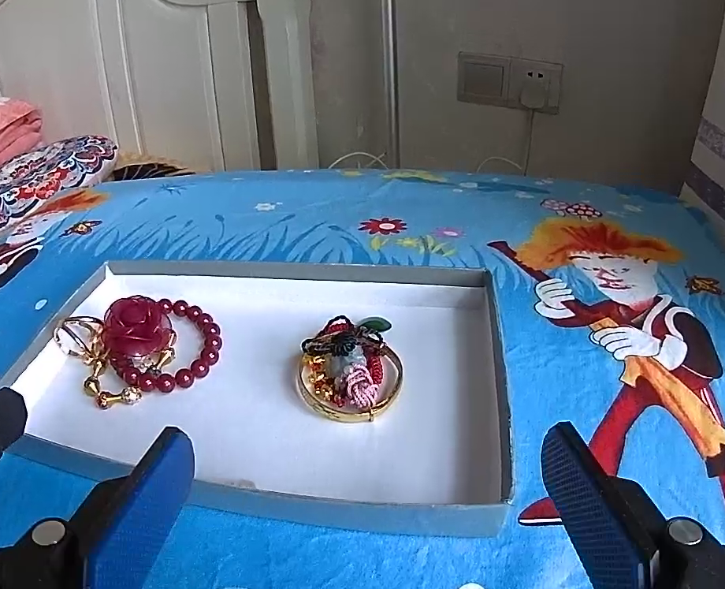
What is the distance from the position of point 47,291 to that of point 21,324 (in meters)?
0.046

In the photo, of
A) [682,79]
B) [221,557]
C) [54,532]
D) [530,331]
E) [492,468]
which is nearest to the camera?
[54,532]

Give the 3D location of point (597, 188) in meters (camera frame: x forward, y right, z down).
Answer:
(0.511, 0.273, -0.125)

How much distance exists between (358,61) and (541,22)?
328 millimetres

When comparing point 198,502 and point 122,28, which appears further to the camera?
point 122,28

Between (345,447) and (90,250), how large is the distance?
354 mm

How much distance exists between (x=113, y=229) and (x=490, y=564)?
1.530 ft

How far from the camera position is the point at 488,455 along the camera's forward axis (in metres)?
0.225

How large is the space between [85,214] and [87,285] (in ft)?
0.722

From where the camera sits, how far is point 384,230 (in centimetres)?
43.3

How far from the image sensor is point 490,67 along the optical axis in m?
0.733

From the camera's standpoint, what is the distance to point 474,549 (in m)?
0.190

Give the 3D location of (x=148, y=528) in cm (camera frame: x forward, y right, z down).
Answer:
(8.3, -4.3, 4.7)

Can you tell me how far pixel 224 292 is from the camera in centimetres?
33.9

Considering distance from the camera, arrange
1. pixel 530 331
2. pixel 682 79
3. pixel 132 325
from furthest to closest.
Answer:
pixel 682 79 > pixel 530 331 > pixel 132 325

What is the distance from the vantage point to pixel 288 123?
0.845 m

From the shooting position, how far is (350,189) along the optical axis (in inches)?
19.74

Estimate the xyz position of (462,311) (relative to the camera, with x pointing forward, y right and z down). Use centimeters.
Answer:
(32.1, 6.7, 1.1)

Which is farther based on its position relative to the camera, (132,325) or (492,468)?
(132,325)

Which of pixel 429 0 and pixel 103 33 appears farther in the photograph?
pixel 103 33

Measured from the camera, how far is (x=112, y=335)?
28.2 centimetres

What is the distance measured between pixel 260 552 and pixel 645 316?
29.9cm

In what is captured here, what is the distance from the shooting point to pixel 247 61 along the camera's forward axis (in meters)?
0.824
